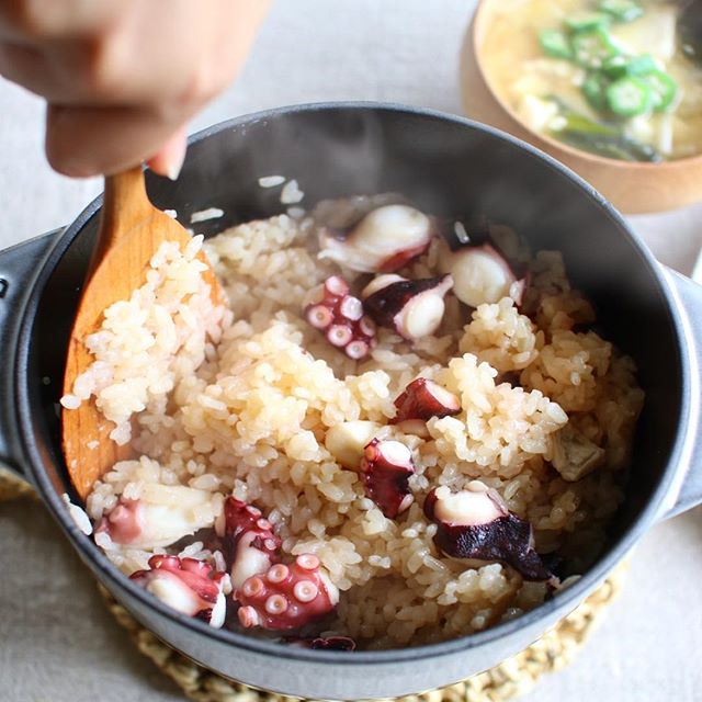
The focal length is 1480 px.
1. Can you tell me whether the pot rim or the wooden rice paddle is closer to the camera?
The pot rim.
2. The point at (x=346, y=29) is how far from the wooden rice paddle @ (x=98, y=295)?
255 millimetres.
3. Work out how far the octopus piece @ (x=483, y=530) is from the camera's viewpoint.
461 millimetres.
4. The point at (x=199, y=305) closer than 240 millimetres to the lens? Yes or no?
No.
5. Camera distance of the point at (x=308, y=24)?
678 millimetres.
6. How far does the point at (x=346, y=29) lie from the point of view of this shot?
676 millimetres.
